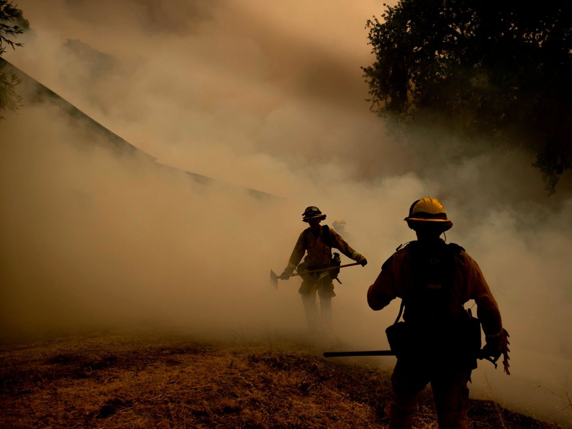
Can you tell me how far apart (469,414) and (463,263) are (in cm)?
180

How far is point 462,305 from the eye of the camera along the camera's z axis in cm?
212

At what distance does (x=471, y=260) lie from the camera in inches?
83.9

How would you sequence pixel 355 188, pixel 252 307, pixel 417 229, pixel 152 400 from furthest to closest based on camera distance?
pixel 355 188
pixel 252 307
pixel 152 400
pixel 417 229

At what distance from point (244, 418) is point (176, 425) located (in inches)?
19.5

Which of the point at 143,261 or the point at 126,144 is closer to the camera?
the point at 143,261

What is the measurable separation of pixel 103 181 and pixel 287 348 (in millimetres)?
8677

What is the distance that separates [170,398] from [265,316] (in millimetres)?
4473

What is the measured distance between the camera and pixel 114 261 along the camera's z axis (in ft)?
29.9

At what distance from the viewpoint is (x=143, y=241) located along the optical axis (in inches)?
392

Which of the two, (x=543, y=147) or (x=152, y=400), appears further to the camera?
(x=543, y=147)

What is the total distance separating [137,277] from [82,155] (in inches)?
175

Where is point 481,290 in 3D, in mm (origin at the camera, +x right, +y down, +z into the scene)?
(1207, 467, 2070)

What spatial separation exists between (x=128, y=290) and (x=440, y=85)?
13.9 m

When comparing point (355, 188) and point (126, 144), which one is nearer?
point (126, 144)

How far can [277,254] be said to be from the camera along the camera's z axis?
422 inches

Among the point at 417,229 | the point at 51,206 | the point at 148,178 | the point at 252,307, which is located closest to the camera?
the point at 417,229

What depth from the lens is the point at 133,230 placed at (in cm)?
1006

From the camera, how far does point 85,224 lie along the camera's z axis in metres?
9.54

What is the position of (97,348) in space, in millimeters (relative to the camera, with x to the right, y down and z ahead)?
(-2331, 1663, 4050)

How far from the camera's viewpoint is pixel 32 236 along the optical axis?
8.82 m

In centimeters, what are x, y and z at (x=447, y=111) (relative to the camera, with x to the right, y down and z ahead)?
(698, -447, 1449)

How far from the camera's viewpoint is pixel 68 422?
2.25m
